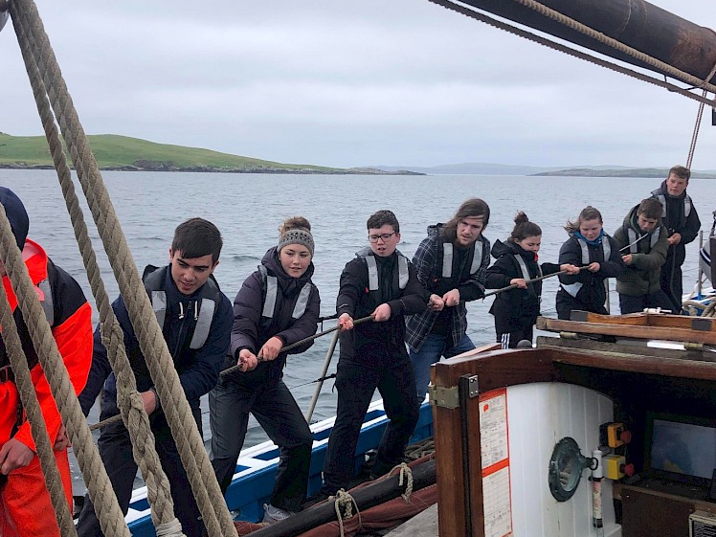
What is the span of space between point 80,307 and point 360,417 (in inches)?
102

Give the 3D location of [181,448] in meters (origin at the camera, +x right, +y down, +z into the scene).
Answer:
(-0.34, 0.35, 1.58)

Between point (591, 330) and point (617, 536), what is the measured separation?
3.16ft

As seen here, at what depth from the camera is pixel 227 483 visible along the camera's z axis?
185 inches

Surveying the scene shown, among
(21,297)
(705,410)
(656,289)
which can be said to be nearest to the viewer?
(21,297)

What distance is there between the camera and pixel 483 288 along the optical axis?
6515 millimetres

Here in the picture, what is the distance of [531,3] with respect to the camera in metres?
3.10

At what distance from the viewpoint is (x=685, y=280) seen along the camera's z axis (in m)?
23.9

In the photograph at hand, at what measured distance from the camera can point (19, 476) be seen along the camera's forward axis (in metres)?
3.08

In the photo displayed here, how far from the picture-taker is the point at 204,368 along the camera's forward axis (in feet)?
13.3

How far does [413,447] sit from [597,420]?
11.3 feet

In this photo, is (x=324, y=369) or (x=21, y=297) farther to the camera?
(x=324, y=369)

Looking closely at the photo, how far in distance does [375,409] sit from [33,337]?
224 inches

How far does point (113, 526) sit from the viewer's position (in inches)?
59.1

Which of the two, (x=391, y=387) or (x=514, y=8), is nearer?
(x=514, y=8)

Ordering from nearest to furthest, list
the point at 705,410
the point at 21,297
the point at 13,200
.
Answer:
the point at 21,297 < the point at 13,200 < the point at 705,410

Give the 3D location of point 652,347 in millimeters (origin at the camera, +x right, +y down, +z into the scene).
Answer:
(1024, 276, 2908)

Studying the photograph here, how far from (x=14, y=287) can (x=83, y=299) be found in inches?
63.5

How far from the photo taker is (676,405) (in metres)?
3.56

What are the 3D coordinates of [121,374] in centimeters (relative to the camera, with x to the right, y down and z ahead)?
(-47, 21, 161)

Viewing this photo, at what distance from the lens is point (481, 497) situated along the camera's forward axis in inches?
106

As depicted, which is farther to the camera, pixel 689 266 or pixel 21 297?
pixel 689 266

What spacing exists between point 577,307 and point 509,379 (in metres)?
5.35
